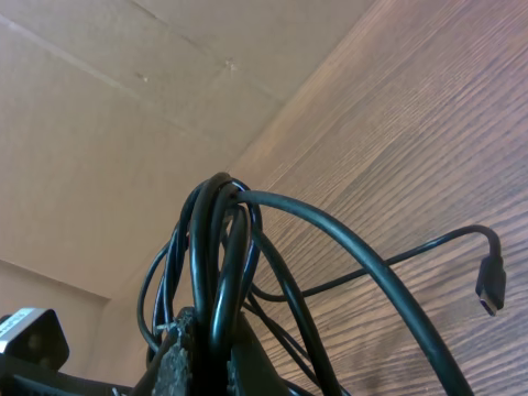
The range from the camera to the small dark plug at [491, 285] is 23.1 cm.
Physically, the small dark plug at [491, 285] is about 3.8 cm in length.
